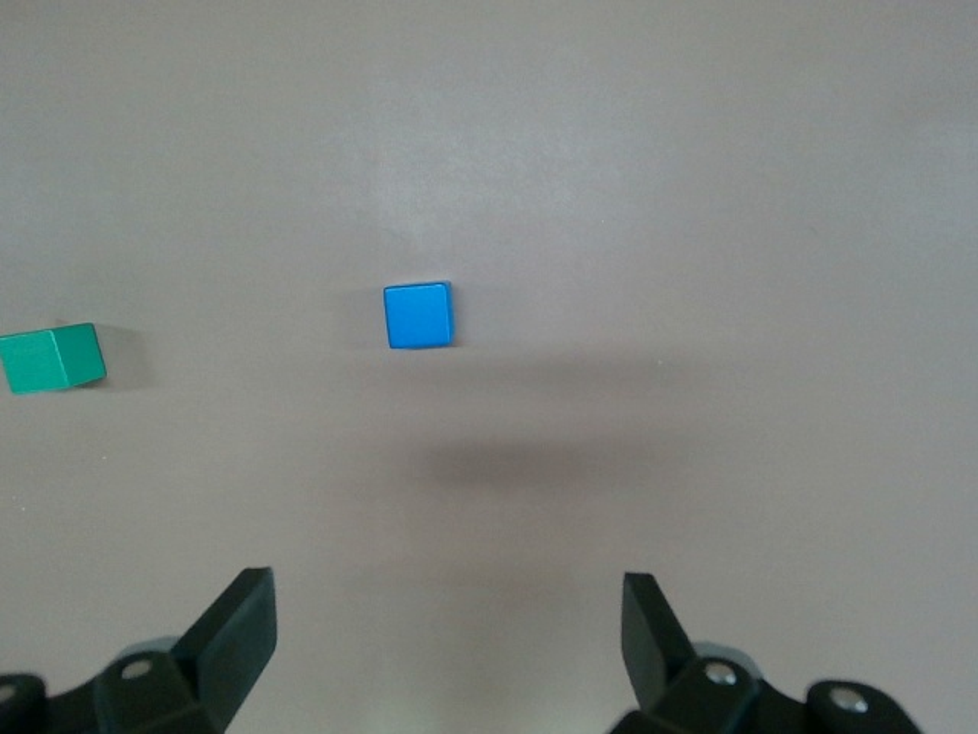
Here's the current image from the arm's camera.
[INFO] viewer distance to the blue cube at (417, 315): 47.3 centimeters
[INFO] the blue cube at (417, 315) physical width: 5.5 centimeters
